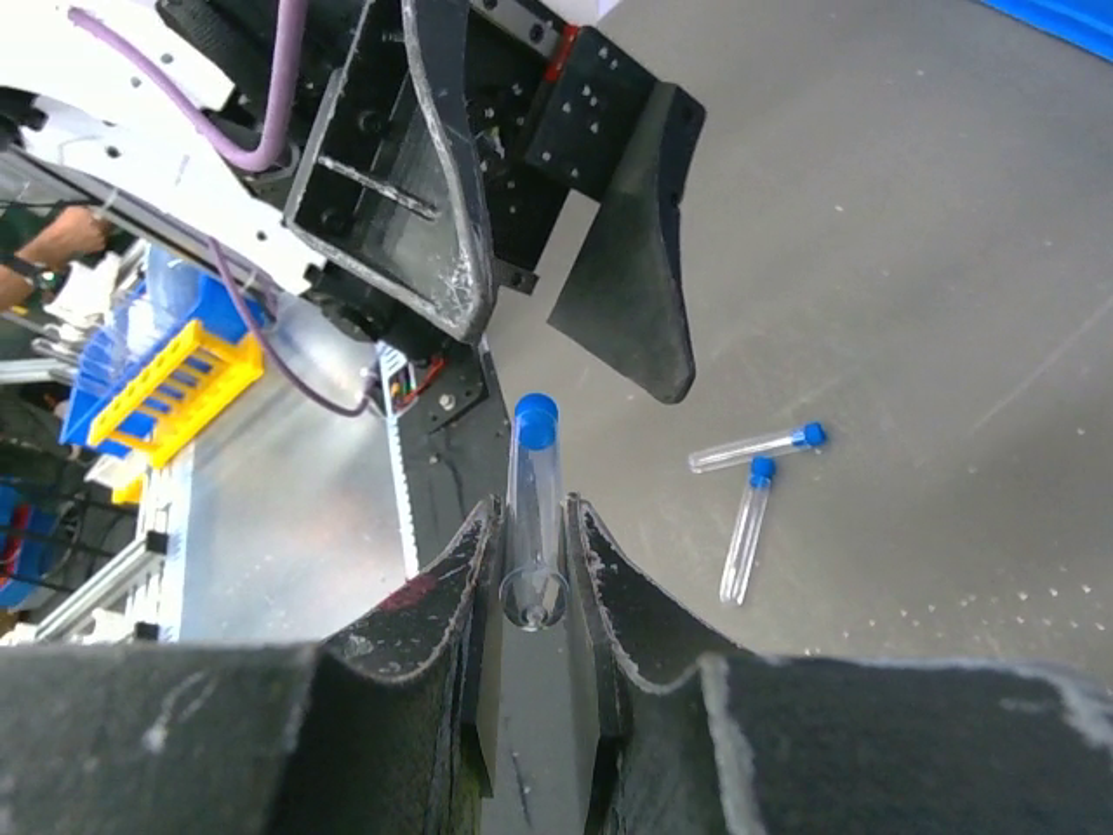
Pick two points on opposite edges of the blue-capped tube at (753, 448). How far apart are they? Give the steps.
Real size ≈ 8.7 cm
Opposite edges: (688, 463), (824, 432)
Size in the image = √((824 − 688)² + (463 − 432)²) = 139 px
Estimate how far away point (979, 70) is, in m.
0.42
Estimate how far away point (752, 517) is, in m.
0.40
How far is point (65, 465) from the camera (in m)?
3.02
